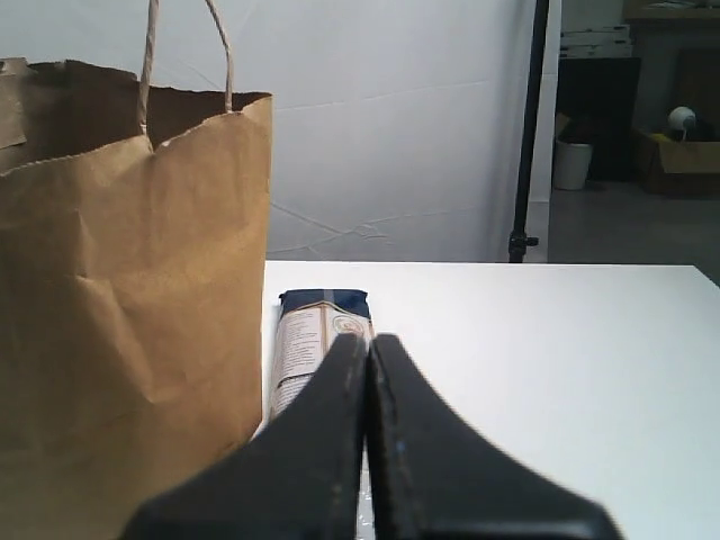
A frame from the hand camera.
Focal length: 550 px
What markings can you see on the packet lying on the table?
It has printed text and a round emblem on its pale part.
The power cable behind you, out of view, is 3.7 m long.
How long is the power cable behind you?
3.7 m
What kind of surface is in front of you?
It is a plain white tabletop.
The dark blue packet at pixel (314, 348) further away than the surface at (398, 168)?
No
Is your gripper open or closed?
It looks closed, with the two dark fingers meeting in the middle.
